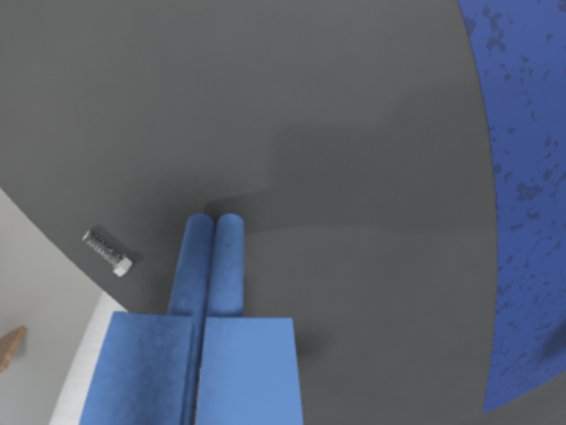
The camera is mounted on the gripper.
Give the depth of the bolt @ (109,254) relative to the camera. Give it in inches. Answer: approximately 4.8 in
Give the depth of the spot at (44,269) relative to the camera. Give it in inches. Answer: approximately 46.2 in
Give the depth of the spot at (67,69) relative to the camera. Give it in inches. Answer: approximately 3.5 in
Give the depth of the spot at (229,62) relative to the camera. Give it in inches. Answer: approximately 3.7 in
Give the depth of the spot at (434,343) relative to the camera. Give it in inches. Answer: approximately 7.1 in
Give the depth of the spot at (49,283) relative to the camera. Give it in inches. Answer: approximately 47.9 in
